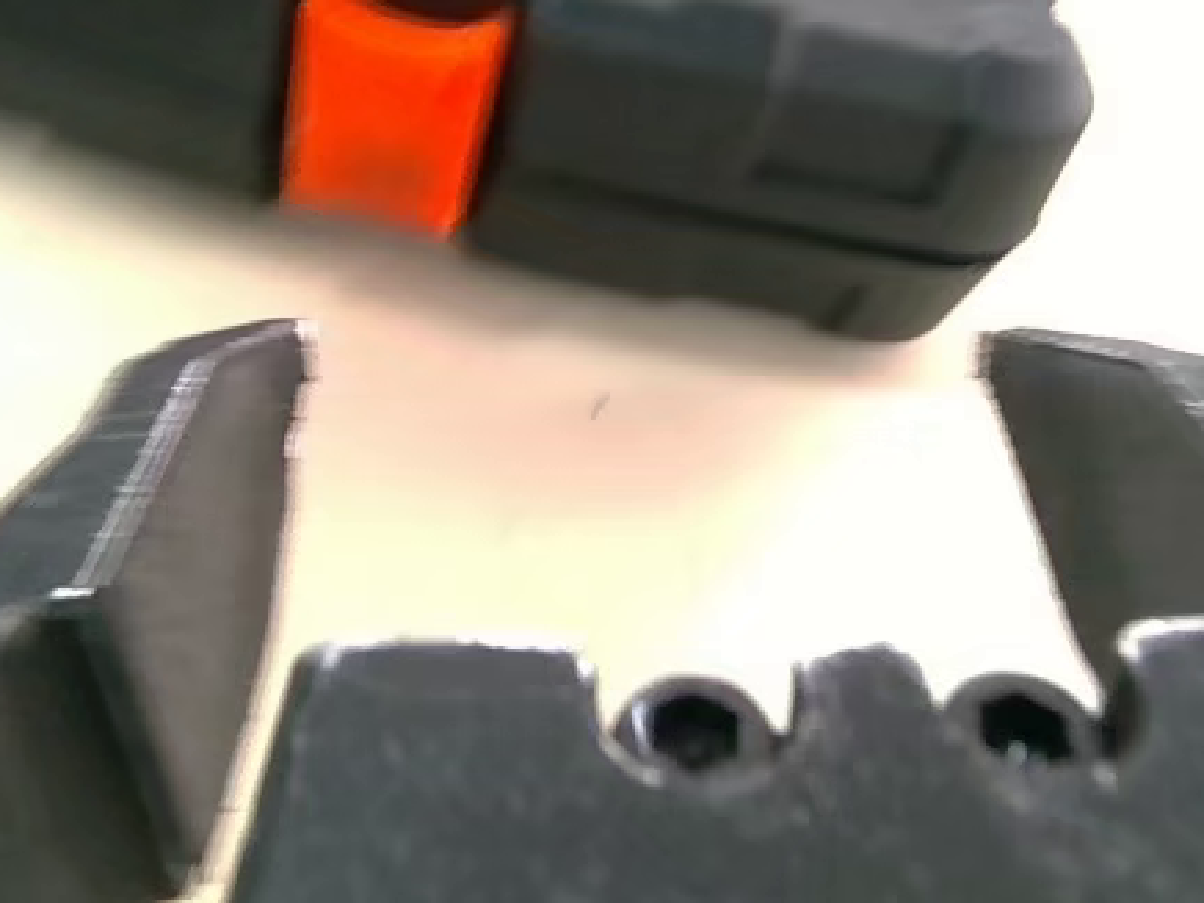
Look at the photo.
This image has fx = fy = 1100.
how wide the latch is?
(1) 0.030m
(2) 0.048m
(3) 0.019m
Answer:
1
What distance separates the latch from the camera?
(1) 0.089m
(2) 0.029m
(3) 0.157m
(4) 0.051m
Answer:
3
